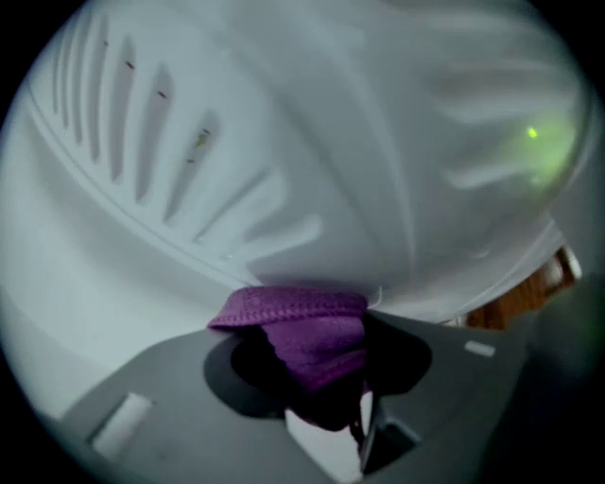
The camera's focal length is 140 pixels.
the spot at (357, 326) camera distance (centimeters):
8.1
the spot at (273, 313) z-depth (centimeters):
7.3
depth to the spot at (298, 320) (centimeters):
7.3
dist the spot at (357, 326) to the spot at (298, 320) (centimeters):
4.0
